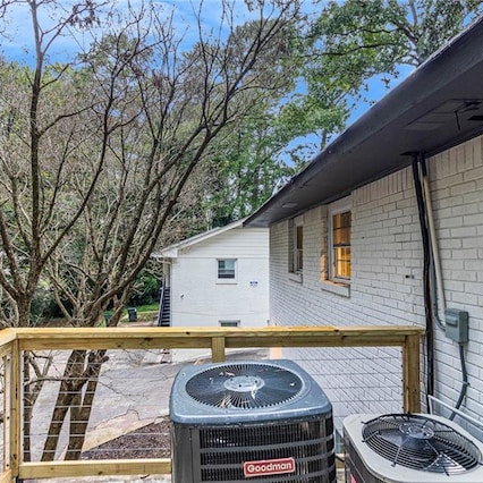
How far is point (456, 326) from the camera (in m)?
2.500
